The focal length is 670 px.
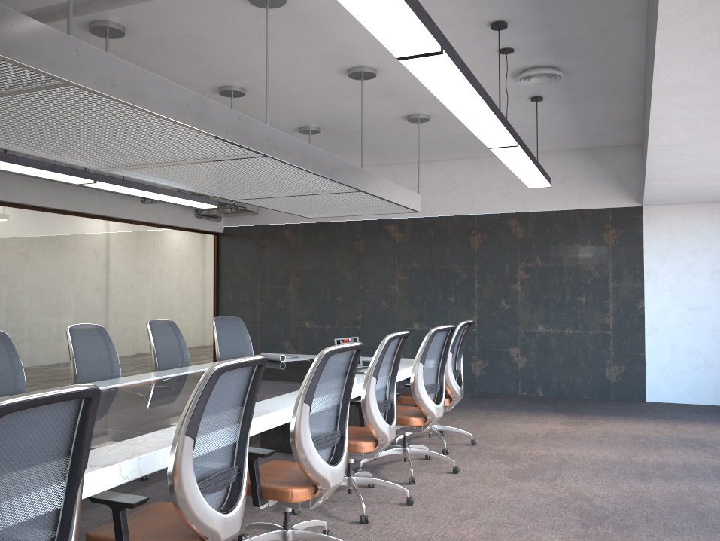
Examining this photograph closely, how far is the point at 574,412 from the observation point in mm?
7898

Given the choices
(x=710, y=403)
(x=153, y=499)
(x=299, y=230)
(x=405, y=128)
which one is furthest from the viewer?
(x=299, y=230)

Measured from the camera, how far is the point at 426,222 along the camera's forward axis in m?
9.89

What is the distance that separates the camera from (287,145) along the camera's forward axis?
452cm

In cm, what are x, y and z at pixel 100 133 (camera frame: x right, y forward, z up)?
(-147, 376, 77)

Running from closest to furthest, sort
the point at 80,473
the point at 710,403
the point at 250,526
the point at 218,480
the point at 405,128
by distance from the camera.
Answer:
the point at 80,473
the point at 218,480
the point at 250,526
the point at 405,128
the point at 710,403

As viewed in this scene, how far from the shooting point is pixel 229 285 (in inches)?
440

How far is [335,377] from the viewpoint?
11.4 feet

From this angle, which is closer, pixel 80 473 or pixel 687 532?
pixel 80 473

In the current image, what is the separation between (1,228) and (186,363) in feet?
9.43

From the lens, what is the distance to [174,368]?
5.87 meters

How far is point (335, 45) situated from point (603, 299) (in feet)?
18.0

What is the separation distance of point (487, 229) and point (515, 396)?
7.76 ft

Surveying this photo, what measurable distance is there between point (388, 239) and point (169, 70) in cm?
496

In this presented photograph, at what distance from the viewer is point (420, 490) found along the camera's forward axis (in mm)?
4763

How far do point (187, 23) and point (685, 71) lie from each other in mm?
3294

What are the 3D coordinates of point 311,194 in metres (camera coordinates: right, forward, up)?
(-0.43, 5.98, 0.68)

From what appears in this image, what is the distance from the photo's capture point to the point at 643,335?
872 centimetres

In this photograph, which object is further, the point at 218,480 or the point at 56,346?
the point at 56,346

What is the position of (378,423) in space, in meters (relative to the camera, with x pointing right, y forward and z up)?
(0.11, 4.24, -0.97)

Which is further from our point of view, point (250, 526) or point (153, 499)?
point (153, 499)

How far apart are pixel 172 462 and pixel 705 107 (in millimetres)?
3676

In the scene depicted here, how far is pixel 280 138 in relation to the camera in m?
4.43
